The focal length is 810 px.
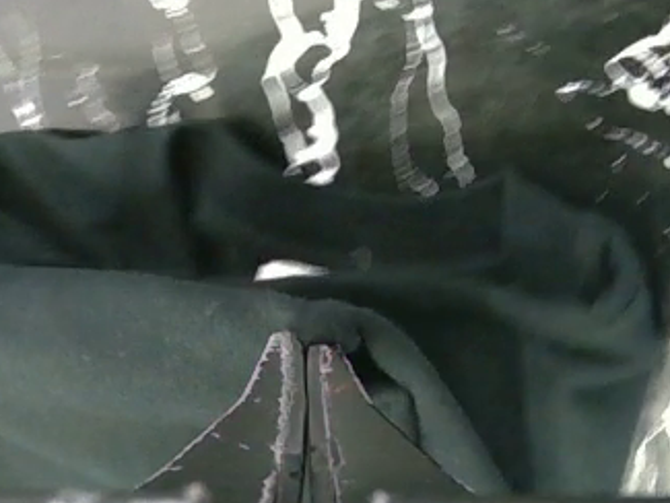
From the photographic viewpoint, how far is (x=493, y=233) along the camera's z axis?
0.732 ft

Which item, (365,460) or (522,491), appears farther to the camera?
(522,491)

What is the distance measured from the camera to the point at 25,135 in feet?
1.019

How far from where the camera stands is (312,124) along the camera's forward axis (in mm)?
250

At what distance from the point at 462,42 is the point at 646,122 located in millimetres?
53

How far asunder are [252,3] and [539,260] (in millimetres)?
119

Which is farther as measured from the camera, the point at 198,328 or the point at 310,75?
the point at 310,75

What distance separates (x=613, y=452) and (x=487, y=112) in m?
0.098

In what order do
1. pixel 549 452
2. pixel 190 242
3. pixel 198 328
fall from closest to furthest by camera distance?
1. pixel 198 328
2. pixel 549 452
3. pixel 190 242

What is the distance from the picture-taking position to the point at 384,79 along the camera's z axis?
23.5 centimetres

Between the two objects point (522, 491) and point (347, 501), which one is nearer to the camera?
point (347, 501)

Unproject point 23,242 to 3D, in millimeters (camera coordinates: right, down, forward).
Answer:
(-114, -3, 293)

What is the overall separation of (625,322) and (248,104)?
133 millimetres

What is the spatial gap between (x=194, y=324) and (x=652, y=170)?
12.0cm

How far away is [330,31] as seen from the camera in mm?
240

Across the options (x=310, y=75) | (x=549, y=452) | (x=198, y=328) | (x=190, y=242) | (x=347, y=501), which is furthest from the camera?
(x=190, y=242)

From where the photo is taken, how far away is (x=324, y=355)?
0.134 metres

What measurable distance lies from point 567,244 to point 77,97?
0.188 m

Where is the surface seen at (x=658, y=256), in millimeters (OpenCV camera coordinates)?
(82, 1, 206)

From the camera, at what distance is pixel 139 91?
0.284 meters

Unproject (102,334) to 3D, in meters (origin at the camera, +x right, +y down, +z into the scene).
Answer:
(-0.062, 0.022, 0.212)

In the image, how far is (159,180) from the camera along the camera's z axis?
0.273 m

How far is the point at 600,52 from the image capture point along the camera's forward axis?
203 millimetres
